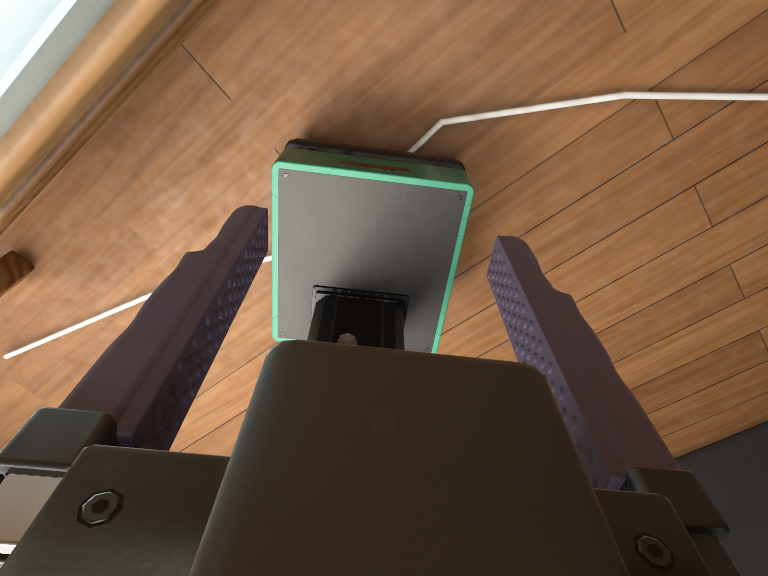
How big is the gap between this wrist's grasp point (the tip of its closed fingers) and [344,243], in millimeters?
803

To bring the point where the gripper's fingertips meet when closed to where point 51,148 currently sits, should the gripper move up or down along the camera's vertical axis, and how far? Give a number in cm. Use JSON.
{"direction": "up", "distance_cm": 10.2}

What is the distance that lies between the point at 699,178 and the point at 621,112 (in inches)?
10.94

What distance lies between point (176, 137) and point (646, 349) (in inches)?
56.54

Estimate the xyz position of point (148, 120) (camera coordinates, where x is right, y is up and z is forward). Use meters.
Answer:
(-0.545, 0.388, 1.070)

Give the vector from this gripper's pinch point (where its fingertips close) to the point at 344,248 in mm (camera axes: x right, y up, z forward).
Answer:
(-82, 66, 801)

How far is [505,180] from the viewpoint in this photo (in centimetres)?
113.9

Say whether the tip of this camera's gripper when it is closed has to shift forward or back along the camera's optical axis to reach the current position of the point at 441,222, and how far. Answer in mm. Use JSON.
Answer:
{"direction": "forward", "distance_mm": 769}

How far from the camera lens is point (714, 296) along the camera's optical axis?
131.0 centimetres

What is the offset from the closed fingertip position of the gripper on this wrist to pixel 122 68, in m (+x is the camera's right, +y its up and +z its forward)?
(-0.202, 0.154, 0.191)

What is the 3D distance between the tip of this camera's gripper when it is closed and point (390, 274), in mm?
833

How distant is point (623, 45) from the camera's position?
983 mm

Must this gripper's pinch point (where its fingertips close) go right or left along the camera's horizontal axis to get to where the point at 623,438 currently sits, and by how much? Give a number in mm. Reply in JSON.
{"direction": "right", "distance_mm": 46}

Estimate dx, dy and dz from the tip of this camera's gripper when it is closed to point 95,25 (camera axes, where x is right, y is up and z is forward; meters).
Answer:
(-0.196, 0.163, 0.148)

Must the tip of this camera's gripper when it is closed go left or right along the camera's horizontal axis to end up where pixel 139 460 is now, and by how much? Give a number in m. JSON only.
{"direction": "left", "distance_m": 0.031}

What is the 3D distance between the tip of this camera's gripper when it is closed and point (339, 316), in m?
0.78

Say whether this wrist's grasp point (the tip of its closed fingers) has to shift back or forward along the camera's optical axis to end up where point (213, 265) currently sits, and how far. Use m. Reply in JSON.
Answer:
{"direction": "back", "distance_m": 0.046}

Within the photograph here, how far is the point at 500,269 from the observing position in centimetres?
15.7

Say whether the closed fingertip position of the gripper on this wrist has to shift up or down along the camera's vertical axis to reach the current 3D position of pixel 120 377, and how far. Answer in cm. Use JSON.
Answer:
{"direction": "down", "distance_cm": 3.3}

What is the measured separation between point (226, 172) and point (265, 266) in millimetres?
269
